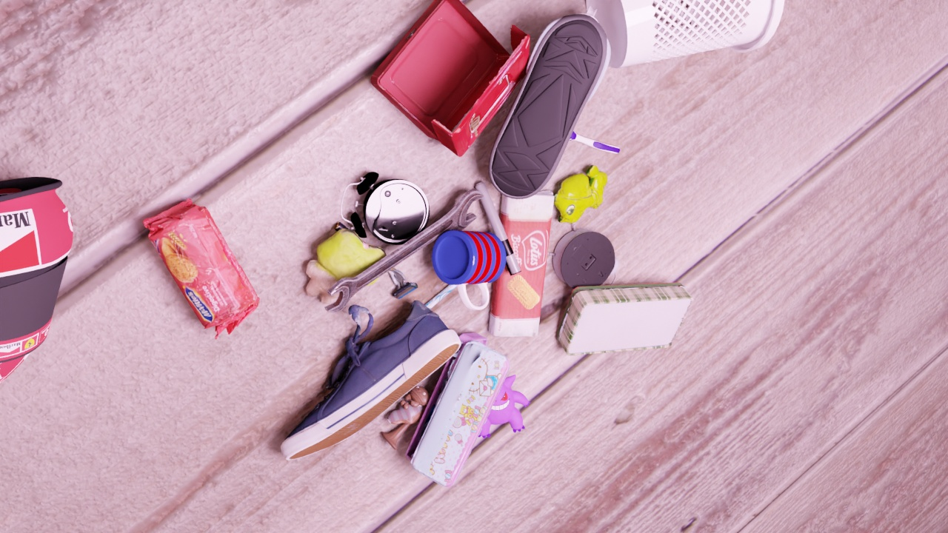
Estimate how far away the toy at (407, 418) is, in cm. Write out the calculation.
Edges: (425, 388), (385, 440)
True size ≈ 9.9 cm
Apparent size = √((425 - 385)² + (440 - 388)²) = 66 px
Focal length ≈ 680 px
Depth = focal length × true size / apparent size = 680 × 9.9 / 66 = 102.0 cm
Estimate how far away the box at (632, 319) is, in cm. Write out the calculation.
Edges: (562, 320), (686, 313)
True size ≈ 19.9 cm
Apparent size = √((686 - 562)² + (320 - 313)²) = 124 px
Depth = focal length × true size / apparent size = 680 × 19.9 / 124 = 109.1 cm
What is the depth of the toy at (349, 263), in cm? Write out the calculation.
Edges: (359, 237), (308, 295)
True size ≈ 10.5 cm
Apparent size = √((359 - 308)² + (295 - 237)²) = 77 px
Depth = focal length × true size / apparent size = 680 × 10.5 / 77 = 92.7 cm
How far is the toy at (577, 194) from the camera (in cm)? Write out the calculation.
Edges: (557, 209), (607, 175)
True size ≈ 9.2 cm
Apparent size = √((607 - 557)² + (209 - 175)²) = 60 px
Depth = focal length × true size / apparent size = 680 × 9.2 / 60 = 104.3 cm
